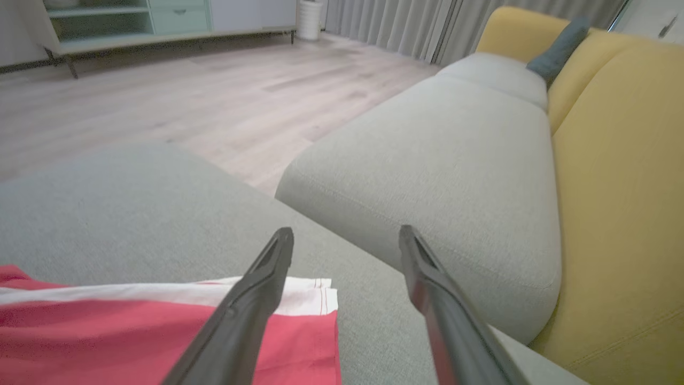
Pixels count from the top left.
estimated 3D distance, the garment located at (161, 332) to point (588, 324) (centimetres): 52.3
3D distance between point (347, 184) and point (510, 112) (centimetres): 78.9
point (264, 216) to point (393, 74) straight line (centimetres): 248.1
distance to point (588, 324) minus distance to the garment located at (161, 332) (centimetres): 16.4
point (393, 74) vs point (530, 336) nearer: point (530, 336)
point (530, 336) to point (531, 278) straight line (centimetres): 11.1
